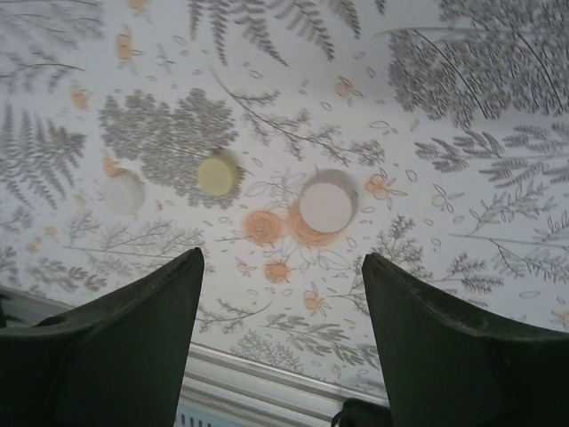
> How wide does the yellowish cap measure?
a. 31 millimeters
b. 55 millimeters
a
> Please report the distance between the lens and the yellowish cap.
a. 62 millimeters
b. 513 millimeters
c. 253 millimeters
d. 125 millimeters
c
